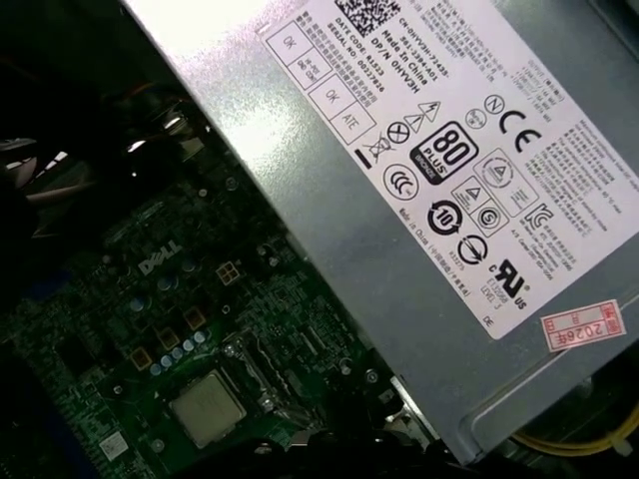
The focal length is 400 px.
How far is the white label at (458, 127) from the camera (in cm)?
8.1
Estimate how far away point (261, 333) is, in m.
0.22
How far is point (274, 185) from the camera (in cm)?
8.0
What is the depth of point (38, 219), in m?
0.14
